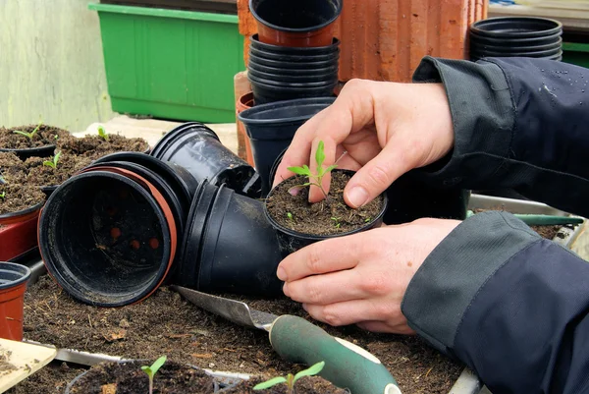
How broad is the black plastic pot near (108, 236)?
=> Approximately 10.9 cm.
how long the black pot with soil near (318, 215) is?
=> Approximately 8.7 cm.
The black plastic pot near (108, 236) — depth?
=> Approximately 85.9 cm.
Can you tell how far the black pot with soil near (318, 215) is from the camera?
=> Approximately 77.8 cm.
